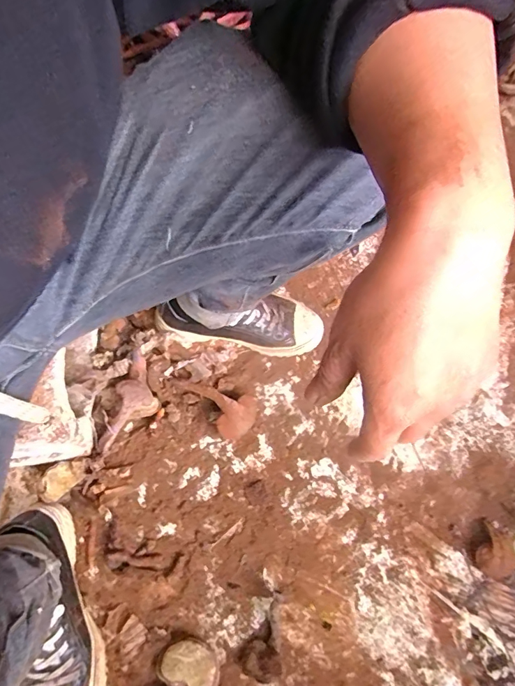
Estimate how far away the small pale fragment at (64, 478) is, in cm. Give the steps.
Edges: (41, 501), (88, 459)
Physical size ~ 7.8 cm
Apparent size = sqrt((88 - 41)**2 + (501 - 459)**2) = 63 px
Focal length ~ 430 px
Distance = focal length * physical size / apparent size = 430 * 7.8 / 63 = 53.2 cm
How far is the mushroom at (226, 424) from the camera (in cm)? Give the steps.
Edges: (173, 384), (257, 403)
Physical size ~ 11.4 cm
Apparent size = sqrt((257 - 173)**2 + (403 - 384)**2) = 86 px
Distance = focal length * physical size / apparent size = 430 * 11.4 / 86 = 57.0 cm
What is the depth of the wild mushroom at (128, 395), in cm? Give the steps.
Edges: (138, 348), (106, 455)
Physical size ~ 14.3 cm
Apparent size = sqrt((138 - 106)**2 + (455 - 348)**2) = 112 px
Distance = focal length * physical size / apparent size = 430 * 14.3 / 112 = 54.9 cm
